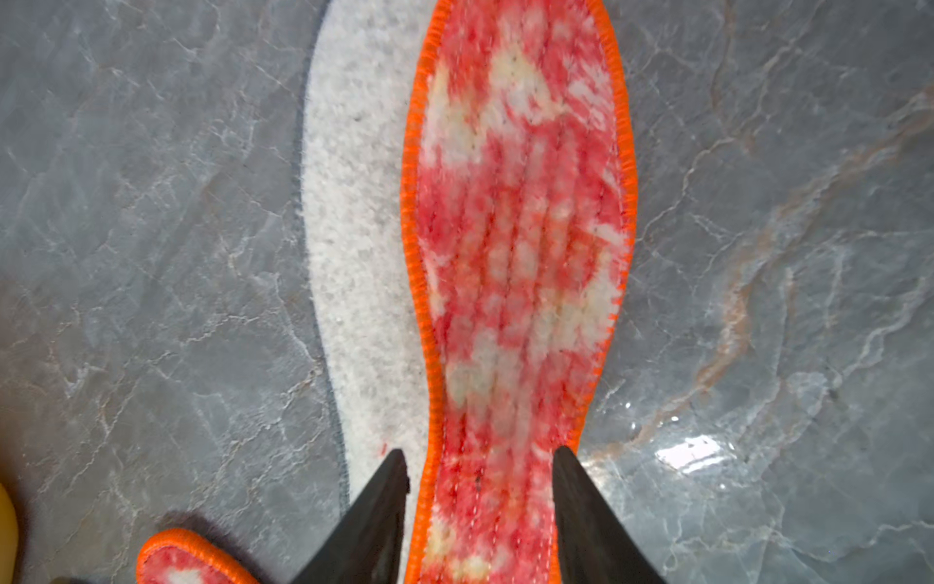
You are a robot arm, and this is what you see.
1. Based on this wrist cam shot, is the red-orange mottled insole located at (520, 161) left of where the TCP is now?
No
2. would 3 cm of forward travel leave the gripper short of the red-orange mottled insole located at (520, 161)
Yes
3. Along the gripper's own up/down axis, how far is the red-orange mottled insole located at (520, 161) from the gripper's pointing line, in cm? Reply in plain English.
You need 7.3 cm up.
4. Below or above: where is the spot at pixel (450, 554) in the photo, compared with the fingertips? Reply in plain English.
The spot at pixel (450, 554) appears below the fingertips in the photo.
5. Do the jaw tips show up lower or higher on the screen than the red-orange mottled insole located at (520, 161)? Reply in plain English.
In the photo, the jaw tips appear lower than the red-orange mottled insole located at (520, 161).
